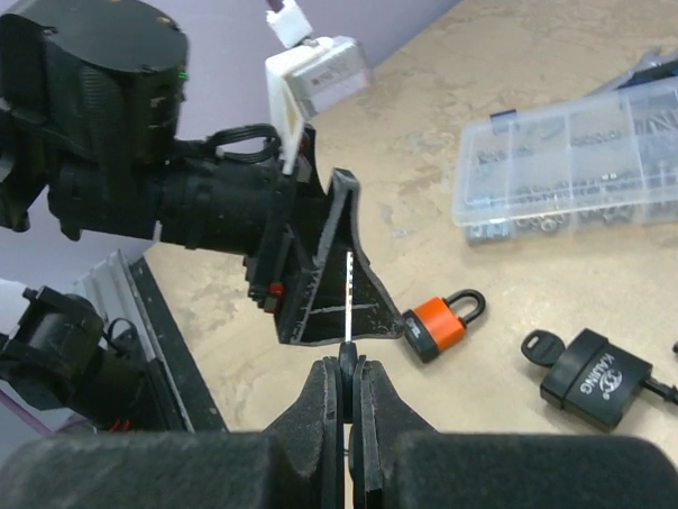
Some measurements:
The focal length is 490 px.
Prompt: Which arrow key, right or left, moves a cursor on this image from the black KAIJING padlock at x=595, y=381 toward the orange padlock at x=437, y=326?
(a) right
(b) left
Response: b

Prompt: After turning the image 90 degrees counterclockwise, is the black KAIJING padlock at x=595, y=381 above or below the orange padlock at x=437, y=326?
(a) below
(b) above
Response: b

